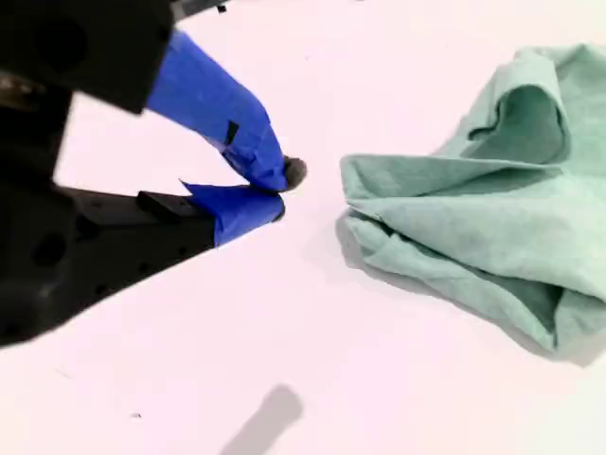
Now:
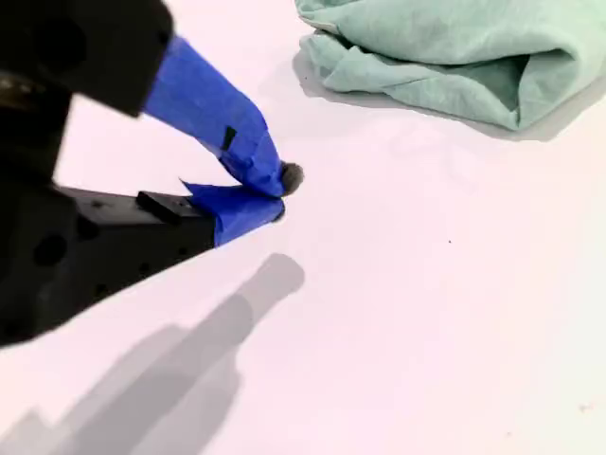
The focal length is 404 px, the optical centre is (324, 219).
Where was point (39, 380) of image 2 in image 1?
out of view
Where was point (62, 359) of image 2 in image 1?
out of view
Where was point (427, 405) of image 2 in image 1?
out of view
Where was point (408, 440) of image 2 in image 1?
out of view
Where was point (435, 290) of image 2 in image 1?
out of view
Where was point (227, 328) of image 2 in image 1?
out of view
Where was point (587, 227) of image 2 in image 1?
out of view
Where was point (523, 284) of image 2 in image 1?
out of view
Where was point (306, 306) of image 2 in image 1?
out of view
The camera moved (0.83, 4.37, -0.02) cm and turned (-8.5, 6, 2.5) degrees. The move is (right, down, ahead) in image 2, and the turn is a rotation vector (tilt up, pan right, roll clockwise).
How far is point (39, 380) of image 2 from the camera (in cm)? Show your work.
Same point in image 1: out of view, so can't triangulate
Depth by eye ≈ 15.8 cm
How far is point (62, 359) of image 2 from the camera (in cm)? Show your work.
Same point in image 1: out of view, so can't triangulate
Depth by eye ≈ 16.2 cm
